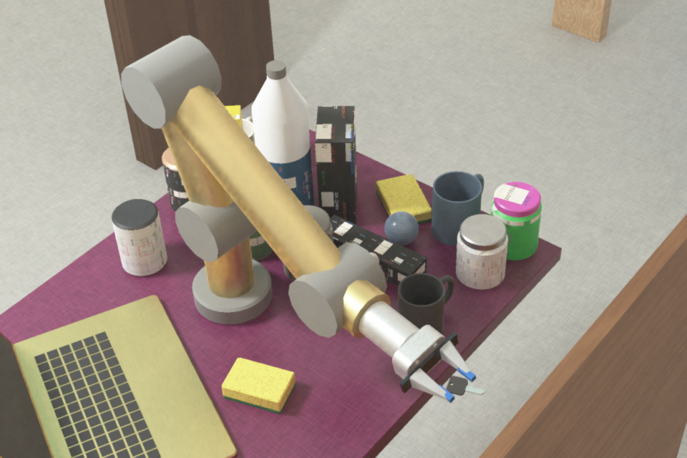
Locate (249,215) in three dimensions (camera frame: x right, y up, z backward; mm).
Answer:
(-131, 18, -1545)

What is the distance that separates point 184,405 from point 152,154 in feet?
6.480

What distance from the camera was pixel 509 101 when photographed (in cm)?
373.3

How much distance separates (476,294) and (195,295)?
0.441 m

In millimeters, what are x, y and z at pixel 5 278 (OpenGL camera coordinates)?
(-968, -142, -3185)

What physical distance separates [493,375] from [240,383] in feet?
4.510

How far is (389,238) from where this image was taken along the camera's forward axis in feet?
5.994

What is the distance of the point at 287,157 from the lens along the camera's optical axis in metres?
1.766

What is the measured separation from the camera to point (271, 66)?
170.0cm

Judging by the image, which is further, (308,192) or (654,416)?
(308,192)

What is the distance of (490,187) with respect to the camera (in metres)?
3.411

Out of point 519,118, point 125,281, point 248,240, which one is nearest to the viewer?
point 248,240

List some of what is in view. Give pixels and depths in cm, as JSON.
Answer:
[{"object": "laptop", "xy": [107, 391], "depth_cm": 162.1}]

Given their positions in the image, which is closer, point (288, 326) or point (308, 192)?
point (288, 326)

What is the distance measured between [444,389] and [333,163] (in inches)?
19.53

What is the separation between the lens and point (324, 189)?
72.10 inches

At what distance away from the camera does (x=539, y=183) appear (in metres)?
3.416

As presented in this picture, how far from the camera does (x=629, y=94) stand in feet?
12.269
